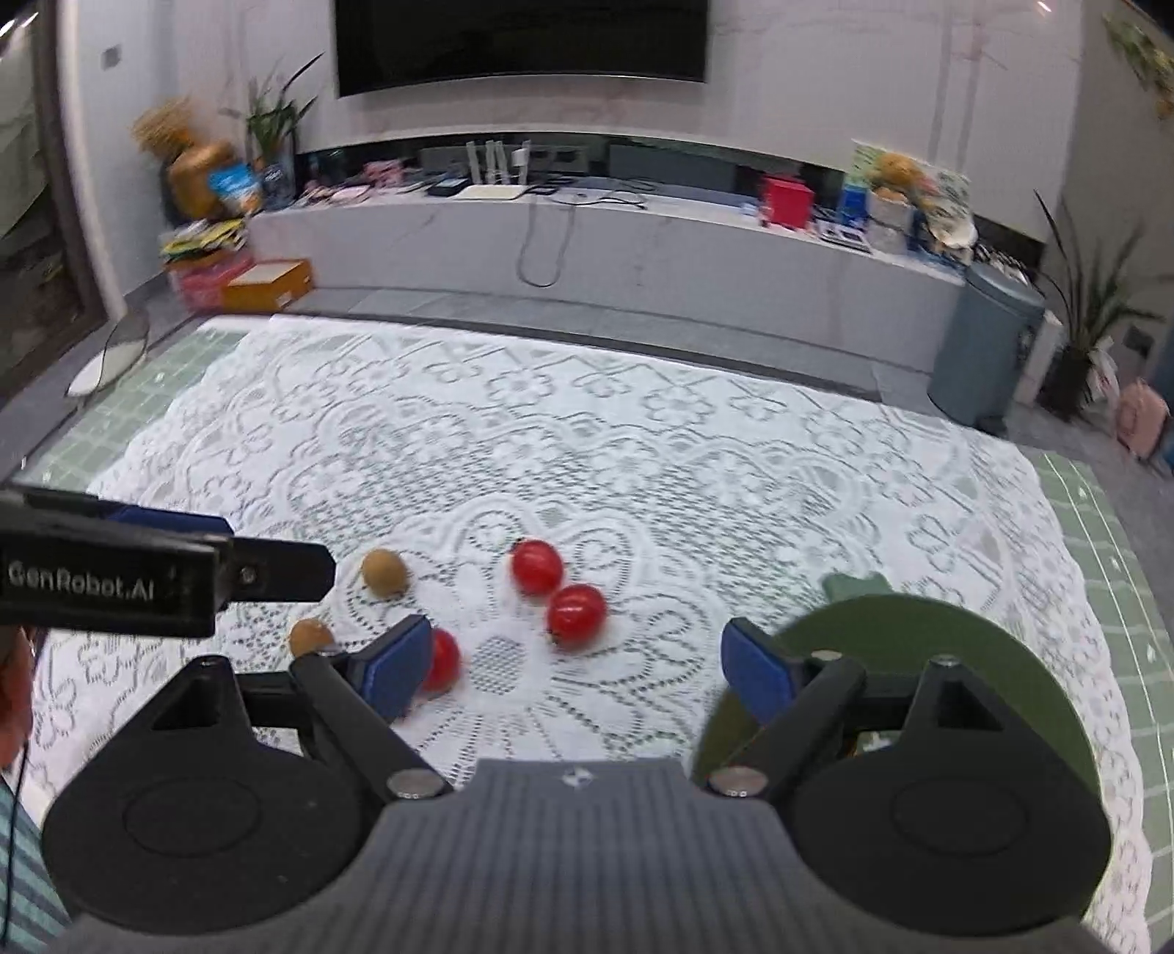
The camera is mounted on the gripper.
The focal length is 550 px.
Camera distance of the yellow-green fruit at [385, 571]?

Roughly 304 millimeters.

open gripper how much for the red tomato at [536, 564]?

Roughly 29 millimeters.

Measure how far the grey bin at [988, 343] and the red tomato at [536, 564] are from each other.

Roughly 1357 millimeters.

